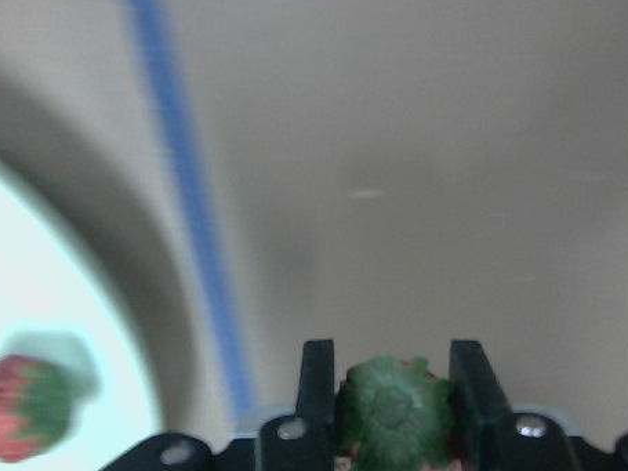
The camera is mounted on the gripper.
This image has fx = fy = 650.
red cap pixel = No red cap in this image.
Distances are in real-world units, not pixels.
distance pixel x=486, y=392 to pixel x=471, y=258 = 6 centimeters.
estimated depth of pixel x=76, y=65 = 17 centimeters.
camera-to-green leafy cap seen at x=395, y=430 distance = 13 centimeters.
